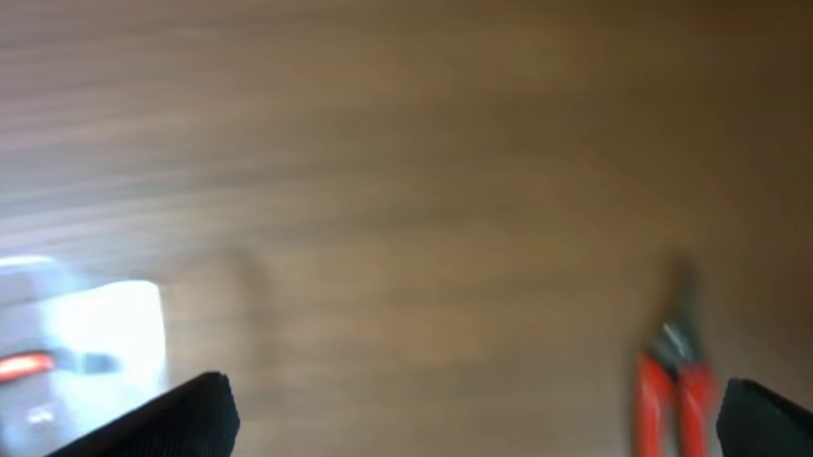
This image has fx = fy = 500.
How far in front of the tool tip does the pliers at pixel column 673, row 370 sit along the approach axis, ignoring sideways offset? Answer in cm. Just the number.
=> 21.6
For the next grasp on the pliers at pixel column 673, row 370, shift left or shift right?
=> right
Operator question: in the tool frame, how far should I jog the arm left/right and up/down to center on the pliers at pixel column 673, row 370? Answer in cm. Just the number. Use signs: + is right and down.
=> (14.4, 18.4)
